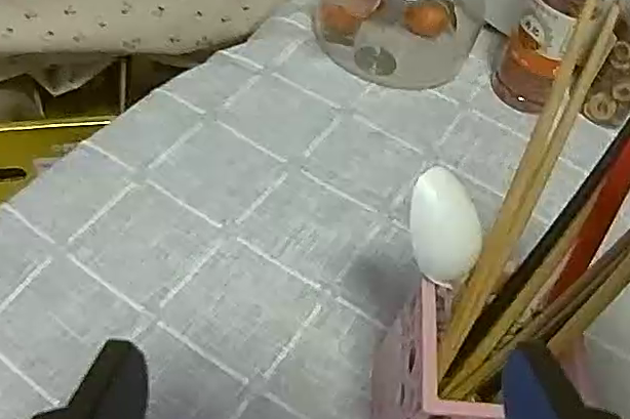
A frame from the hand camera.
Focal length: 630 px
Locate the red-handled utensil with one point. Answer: (603, 211)
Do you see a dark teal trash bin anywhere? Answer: No.
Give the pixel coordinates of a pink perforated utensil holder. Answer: (439, 418)
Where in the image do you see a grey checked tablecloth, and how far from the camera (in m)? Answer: (198, 283), 0.348 meters
